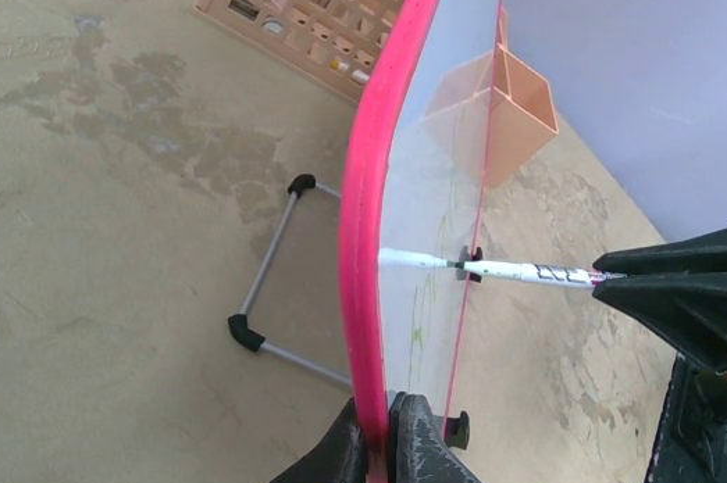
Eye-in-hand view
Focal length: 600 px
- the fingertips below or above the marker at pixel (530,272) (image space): below
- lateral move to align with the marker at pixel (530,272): right by 6.3 cm
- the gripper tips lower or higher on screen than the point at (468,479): higher
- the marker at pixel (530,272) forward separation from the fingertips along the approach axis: 14.2 cm
